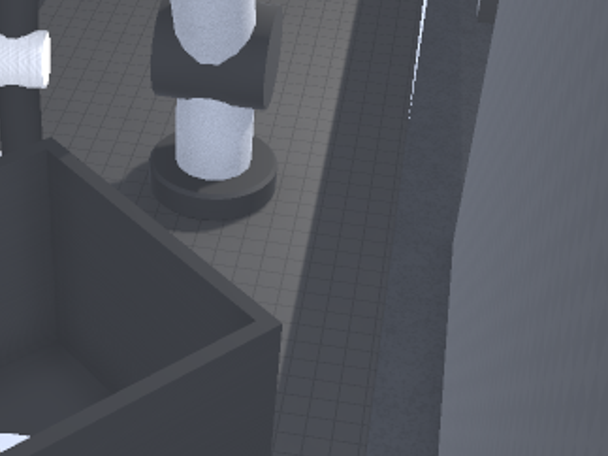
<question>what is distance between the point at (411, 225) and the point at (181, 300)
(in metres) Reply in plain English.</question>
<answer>The segment joining the point at (411, 225) and the point at (181, 300) has a length of 1.71 meters.</answer>
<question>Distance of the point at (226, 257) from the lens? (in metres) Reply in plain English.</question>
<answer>The point at (226, 257) is at a depth of 1.37 meters.</answer>
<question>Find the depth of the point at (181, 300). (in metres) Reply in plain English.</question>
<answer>From the viewpoint of this photo, the point at (181, 300) is 1.03 meters away.</answer>
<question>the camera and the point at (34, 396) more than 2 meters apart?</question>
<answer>No</answer>
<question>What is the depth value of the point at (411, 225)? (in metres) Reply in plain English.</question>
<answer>The distance from the camera to the point at (411, 225) is 2.71 meters.</answer>
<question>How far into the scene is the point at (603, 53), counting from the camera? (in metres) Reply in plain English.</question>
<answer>Along the camera's viewing axis, the point at (603, 53) is 1.05 meters out.</answer>
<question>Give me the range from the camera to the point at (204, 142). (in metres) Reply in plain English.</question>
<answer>From the lens, the point at (204, 142) is about 1.39 meters away.</answer>
